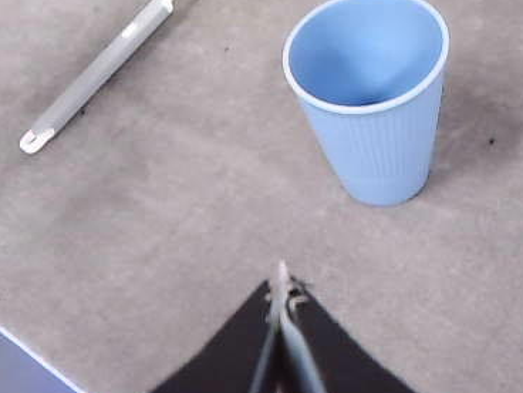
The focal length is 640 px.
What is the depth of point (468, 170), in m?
0.38
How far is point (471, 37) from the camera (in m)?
0.44
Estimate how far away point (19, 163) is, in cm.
47.2
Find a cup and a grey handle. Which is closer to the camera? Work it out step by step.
Cup: pixel (365, 57), depth ≈ 36.0 cm
Grey handle: pixel (148, 19), depth ≈ 50.6 cm
Depths: 36.0 < 50.6
Closer to the camera: cup
